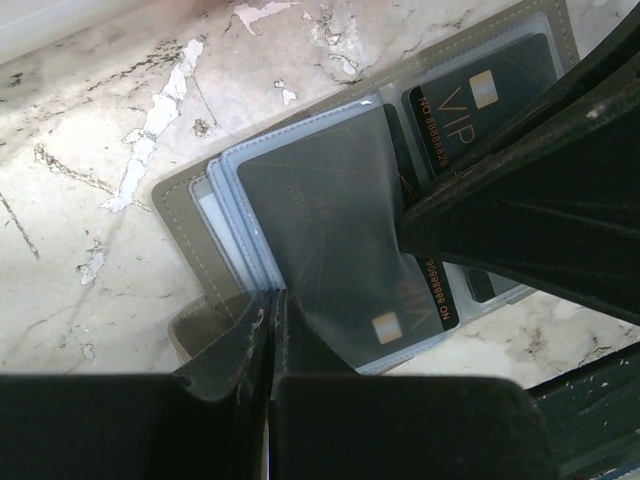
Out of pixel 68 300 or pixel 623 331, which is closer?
pixel 68 300

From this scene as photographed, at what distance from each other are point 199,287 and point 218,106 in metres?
0.062

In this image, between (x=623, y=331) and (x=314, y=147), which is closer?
(x=314, y=147)

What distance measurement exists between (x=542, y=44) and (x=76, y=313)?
18.9 cm

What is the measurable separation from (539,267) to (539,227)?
1.3 cm

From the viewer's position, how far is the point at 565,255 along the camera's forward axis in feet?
0.397

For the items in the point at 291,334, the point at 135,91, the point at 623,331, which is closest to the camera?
the point at 291,334

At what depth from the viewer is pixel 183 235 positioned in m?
0.144

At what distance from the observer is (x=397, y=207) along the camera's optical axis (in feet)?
0.506

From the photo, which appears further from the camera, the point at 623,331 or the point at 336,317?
the point at 623,331

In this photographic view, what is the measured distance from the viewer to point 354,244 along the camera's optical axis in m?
0.152

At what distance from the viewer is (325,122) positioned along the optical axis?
144mm

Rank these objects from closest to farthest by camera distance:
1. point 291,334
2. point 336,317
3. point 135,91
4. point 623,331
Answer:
point 291,334 → point 135,91 → point 336,317 → point 623,331

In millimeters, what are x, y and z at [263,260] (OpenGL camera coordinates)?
(-19, -7, -147)

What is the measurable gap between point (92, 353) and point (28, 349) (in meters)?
0.020

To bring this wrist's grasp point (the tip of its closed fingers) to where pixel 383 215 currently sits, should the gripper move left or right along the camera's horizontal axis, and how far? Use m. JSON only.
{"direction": "right", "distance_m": 0.037}

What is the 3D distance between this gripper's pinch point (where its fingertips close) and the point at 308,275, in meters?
0.014

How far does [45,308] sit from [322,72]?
0.397ft

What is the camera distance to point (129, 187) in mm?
137

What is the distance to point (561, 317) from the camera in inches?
7.69

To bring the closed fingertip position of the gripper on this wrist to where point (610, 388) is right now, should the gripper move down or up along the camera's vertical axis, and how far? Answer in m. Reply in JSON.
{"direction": "down", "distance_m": 0.051}

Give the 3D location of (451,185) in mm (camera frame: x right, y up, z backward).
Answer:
(39, 16, -132)

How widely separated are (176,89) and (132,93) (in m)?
0.013

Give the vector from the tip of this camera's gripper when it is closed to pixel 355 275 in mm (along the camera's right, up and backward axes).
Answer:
(27, 8, -6)

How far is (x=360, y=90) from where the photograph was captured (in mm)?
151

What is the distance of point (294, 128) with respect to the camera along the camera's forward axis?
142 mm

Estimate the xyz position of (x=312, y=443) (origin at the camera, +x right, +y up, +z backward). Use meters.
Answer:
(-0.001, -0.014, -0.030)
